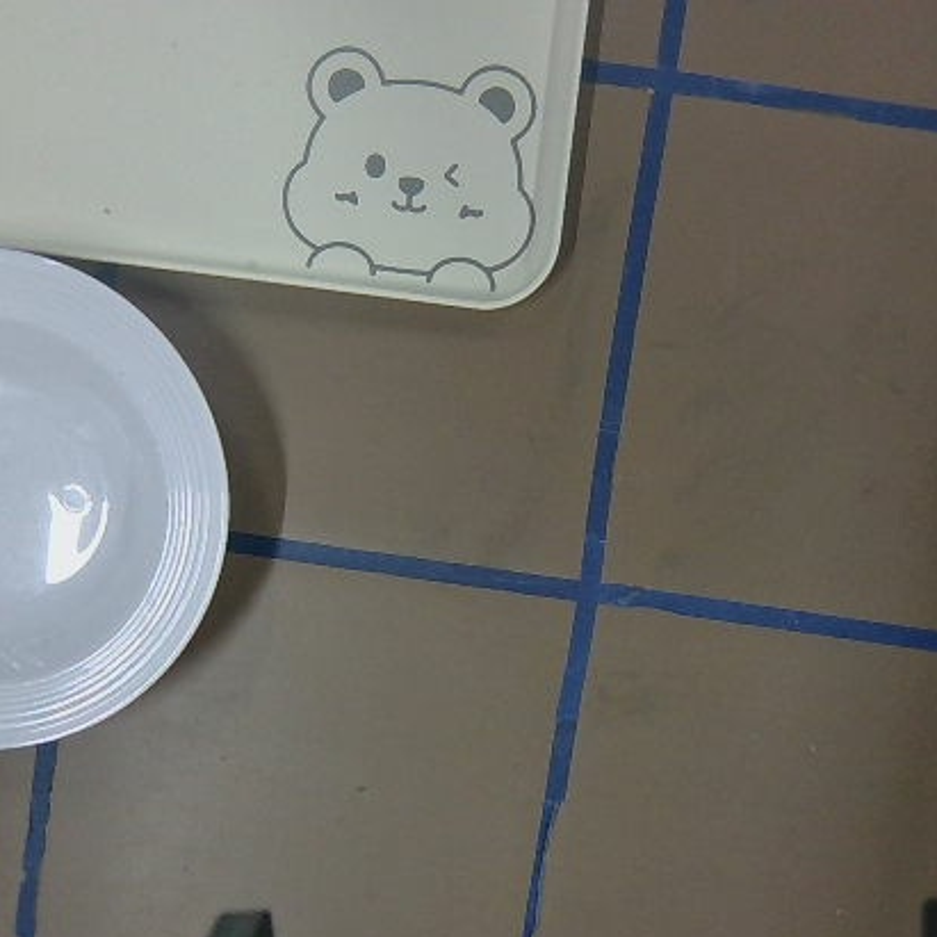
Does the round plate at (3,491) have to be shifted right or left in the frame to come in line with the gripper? Right.
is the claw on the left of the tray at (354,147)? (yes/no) No.
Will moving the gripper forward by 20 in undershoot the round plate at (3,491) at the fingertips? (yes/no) No.
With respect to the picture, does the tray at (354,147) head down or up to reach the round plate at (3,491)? Down.
